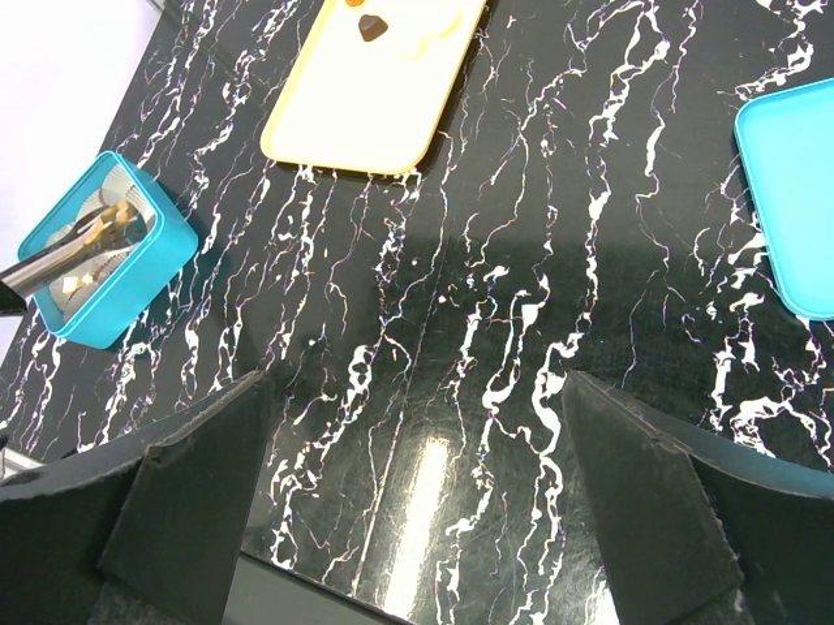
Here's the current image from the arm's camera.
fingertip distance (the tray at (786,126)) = 41.0 centimetres
